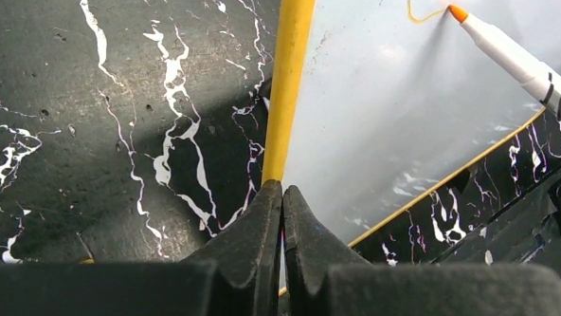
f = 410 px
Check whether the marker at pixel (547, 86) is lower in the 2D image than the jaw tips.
no
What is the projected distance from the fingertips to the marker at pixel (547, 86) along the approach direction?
about 0.6 inches
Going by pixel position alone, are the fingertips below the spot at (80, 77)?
yes
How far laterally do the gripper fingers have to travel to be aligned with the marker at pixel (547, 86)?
right: 3.4 inches
